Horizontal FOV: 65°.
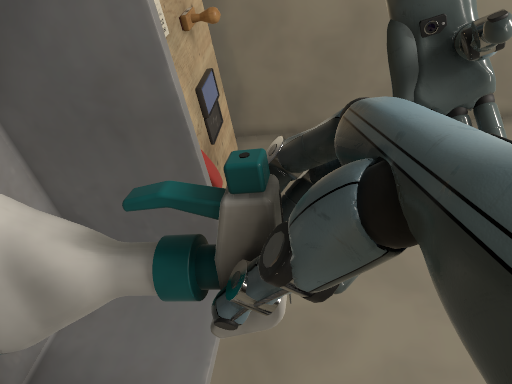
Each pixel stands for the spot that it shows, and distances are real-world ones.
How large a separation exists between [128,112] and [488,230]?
0.31m

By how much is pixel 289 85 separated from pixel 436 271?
108.6cm

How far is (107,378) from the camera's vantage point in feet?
1.21

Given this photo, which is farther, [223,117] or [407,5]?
[223,117]

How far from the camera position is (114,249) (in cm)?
20.1

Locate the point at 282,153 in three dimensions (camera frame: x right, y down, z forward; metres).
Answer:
(0.013, -0.019, 0.193)

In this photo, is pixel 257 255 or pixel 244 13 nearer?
pixel 257 255

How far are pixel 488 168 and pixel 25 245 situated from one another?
0.646 feet

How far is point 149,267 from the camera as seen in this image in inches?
7.51

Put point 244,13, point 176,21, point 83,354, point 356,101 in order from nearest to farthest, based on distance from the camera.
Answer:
1. point 356,101
2. point 83,354
3. point 176,21
4. point 244,13

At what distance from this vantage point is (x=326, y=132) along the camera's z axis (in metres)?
0.16

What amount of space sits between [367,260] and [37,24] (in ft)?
0.98

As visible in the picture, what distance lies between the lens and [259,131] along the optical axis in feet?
4.02

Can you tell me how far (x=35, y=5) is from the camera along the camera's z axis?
285mm

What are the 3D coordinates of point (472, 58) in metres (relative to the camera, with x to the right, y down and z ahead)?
(0.159, -0.098, 0.294)

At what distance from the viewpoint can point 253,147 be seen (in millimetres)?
1187

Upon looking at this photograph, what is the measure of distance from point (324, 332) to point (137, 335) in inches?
15.36

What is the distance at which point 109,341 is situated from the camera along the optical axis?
0.40 metres

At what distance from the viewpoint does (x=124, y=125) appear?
0.34m

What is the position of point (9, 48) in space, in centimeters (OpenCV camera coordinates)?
(-19.1, -11.1, 31.0)

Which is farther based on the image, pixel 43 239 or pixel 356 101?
pixel 43 239

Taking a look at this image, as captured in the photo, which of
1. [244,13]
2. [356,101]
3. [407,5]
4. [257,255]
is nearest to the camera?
[356,101]

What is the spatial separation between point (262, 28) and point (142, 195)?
37.36 inches
